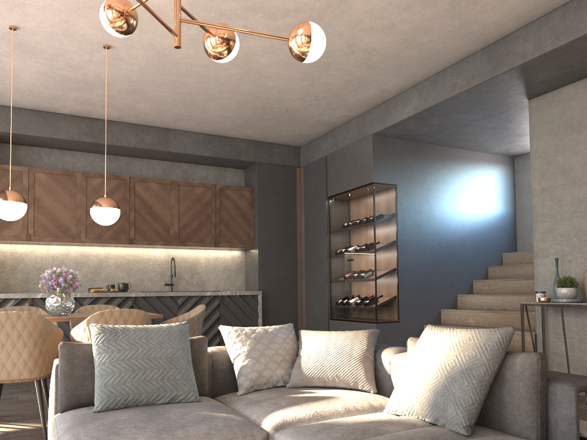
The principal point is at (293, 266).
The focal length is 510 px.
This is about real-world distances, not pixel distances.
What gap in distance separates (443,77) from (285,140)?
8.85ft

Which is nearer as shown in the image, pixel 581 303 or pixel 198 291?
pixel 581 303

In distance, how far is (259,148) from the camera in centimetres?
709

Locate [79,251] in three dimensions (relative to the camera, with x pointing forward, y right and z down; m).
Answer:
(6.39, -2.70, -0.18)

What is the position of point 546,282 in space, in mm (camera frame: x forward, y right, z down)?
(4683, 2341, 151)

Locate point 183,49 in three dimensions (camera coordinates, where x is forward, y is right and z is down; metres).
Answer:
(4.40, -0.96, -1.89)

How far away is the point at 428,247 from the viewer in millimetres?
6182

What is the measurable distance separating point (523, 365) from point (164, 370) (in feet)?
5.49

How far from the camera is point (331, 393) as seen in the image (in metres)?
2.76

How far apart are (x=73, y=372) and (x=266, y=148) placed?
16.8 ft

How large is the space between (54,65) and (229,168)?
302 centimetres

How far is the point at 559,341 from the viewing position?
4.56 meters

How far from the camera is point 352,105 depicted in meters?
5.78

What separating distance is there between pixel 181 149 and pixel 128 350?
449 centimetres

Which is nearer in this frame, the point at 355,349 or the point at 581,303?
the point at 355,349

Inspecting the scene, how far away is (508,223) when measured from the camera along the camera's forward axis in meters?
6.87

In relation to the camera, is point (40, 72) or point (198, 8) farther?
point (40, 72)

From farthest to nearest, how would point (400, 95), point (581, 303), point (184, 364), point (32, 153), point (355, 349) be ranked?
point (32, 153), point (400, 95), point (581, 303), point (355, 349), point (184, 364)

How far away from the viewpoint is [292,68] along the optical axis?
480 centimetres

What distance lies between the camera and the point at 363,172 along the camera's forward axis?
601cm

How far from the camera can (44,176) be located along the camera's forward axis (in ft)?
19.5

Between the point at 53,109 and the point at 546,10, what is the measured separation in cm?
508

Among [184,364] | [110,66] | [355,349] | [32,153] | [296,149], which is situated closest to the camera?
[184,364]
